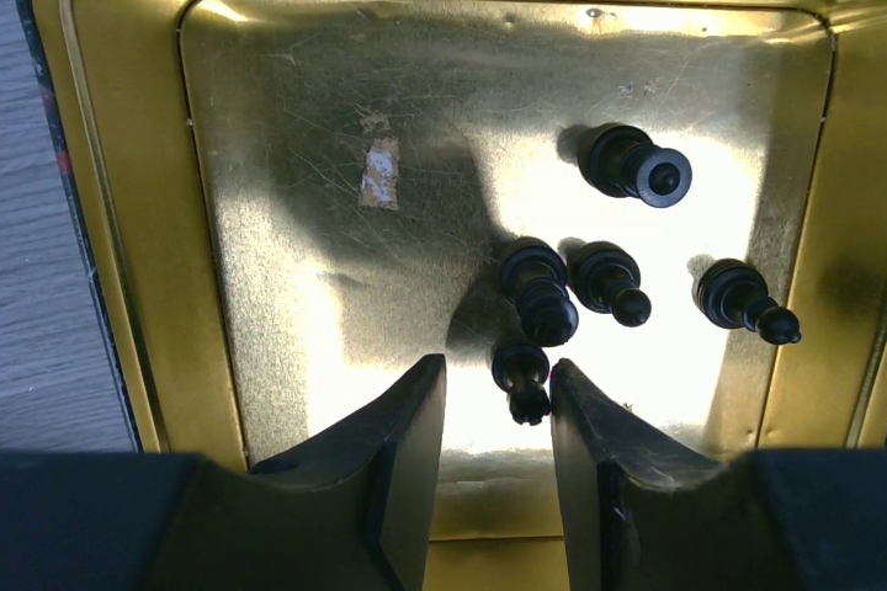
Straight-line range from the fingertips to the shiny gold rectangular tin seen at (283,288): six centimetres.
